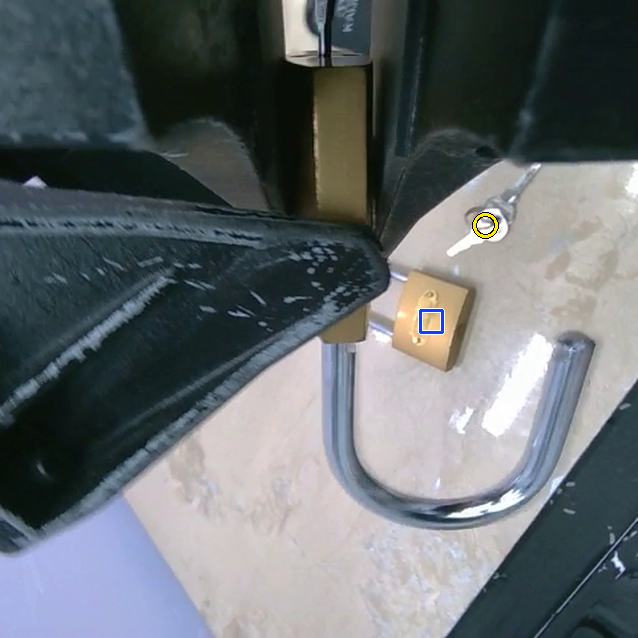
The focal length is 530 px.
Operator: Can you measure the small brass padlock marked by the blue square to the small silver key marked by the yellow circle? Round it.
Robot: 7 centimeters
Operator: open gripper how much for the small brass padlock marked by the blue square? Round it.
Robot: 5 centimeters
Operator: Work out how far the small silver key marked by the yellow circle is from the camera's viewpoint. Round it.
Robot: 33 centimeters
